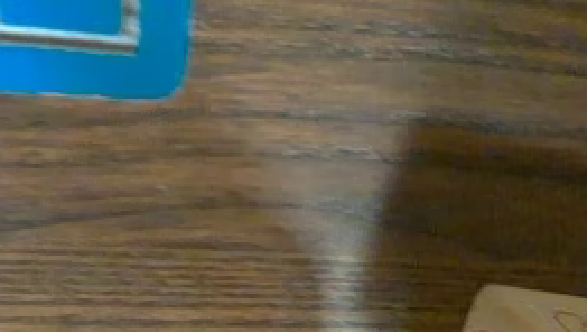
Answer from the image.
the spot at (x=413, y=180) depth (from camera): 10.1 cm.
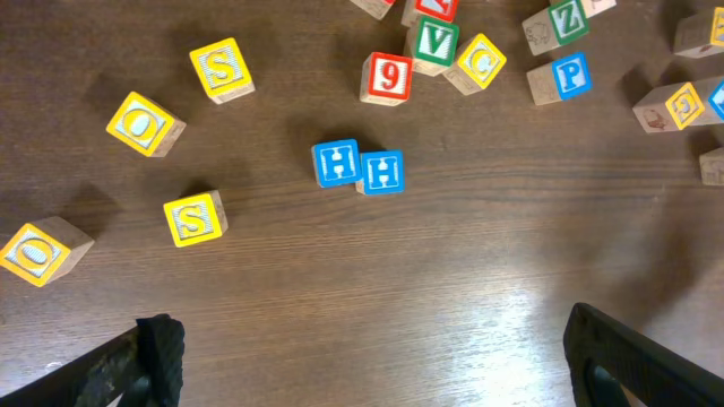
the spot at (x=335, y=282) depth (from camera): 30.1 cm.
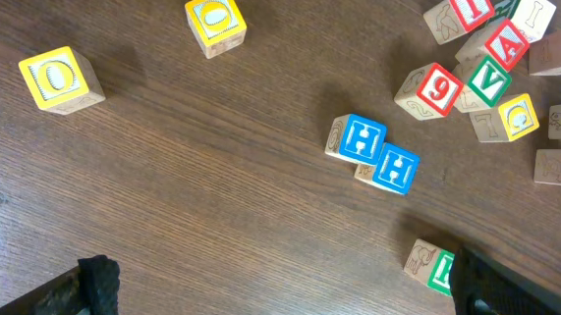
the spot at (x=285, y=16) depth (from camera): 24.5 cm.
